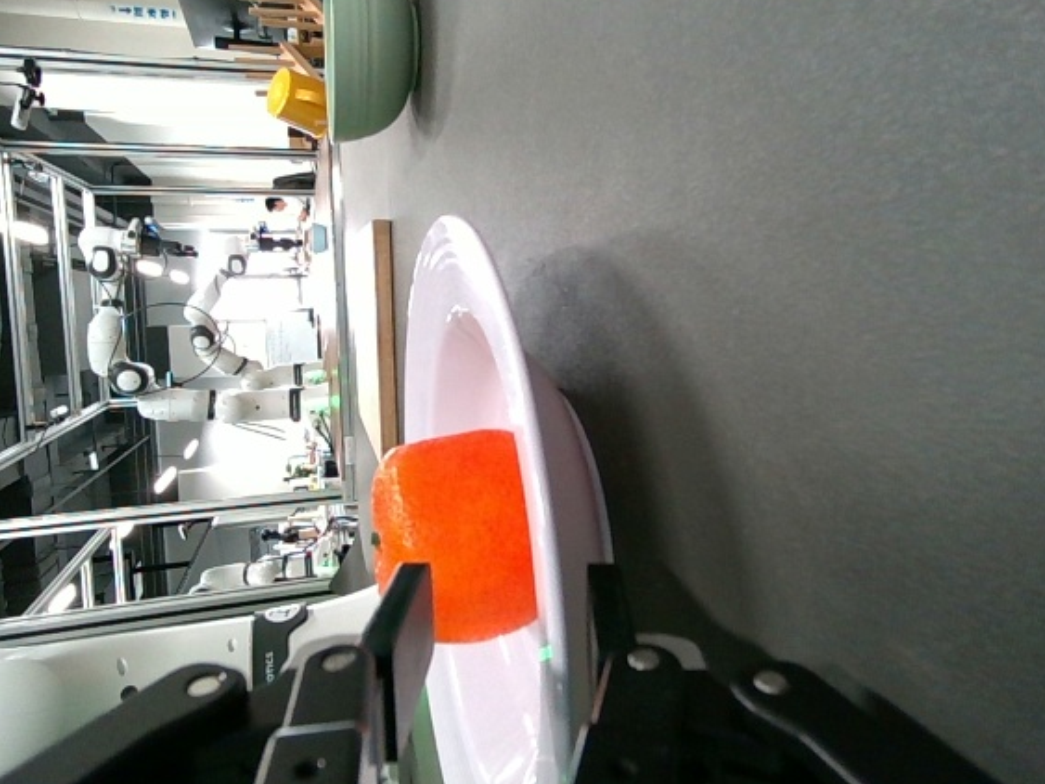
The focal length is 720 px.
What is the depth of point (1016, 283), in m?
0.08
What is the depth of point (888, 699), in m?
0.10
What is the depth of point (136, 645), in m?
0.69
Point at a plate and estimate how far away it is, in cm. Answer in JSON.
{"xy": [509, 697], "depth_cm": 25.4}
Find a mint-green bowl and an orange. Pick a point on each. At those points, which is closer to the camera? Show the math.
Mint-green bowl: at (370, 28), depth: about 43.9 cm
Orange: at (448, 496), depth: about 19.6 cm
Depths: 19.6 < 43.9
Closer: orange
